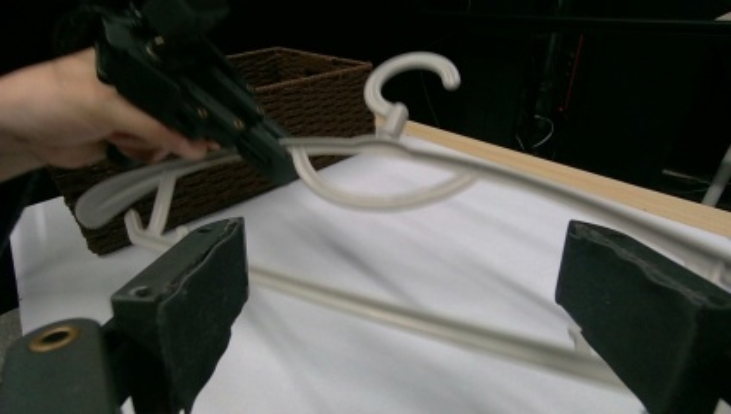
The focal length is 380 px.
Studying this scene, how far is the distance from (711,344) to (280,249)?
13.28 inches

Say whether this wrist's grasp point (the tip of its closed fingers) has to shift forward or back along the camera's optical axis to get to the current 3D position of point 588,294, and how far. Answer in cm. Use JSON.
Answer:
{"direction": "back", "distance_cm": 2.5}

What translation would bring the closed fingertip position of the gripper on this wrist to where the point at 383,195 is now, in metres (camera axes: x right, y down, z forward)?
(0.014, -0.023, 0.322)

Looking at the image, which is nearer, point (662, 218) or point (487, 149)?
point (662, 218)

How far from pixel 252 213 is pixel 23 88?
0.775ft

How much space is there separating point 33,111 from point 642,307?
0.978 ft

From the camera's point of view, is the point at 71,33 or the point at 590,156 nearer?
the point at 71,33

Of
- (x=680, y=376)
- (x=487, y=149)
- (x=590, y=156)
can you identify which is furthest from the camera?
(x=590, y=156)

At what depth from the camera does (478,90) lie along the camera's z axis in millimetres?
1519

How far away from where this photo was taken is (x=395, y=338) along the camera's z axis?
270mm

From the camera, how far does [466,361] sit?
25.1 cm

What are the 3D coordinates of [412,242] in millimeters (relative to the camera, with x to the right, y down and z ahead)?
(48, 33, 364)

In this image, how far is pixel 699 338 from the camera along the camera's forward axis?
0.062 meters

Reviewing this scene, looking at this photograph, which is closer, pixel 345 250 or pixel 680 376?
pixel 680 376

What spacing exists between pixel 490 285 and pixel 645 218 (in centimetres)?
18.5

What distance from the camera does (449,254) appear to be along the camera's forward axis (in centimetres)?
34.6

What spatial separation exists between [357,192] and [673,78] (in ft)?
4.130

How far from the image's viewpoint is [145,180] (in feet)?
0.966

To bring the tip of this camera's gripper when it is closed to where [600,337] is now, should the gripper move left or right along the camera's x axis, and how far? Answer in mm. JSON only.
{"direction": "right", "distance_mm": 44}

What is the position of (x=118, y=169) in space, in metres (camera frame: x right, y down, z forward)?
(-0.235, -0.037, 0.356)

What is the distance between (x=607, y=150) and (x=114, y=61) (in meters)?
1.636

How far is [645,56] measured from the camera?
119.6 centimetres

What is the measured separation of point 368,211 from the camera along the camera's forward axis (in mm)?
414

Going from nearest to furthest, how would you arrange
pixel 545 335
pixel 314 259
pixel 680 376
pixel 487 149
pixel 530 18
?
pixel 680 376 < pixel 545 335 < pixel 314 259 < pixel 487 149 < pixel 530 18

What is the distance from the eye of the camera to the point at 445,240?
1.189 feet

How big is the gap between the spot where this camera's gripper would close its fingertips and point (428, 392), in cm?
16.6

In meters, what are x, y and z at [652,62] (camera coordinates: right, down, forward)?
(0.924, -0.465, 1.187)
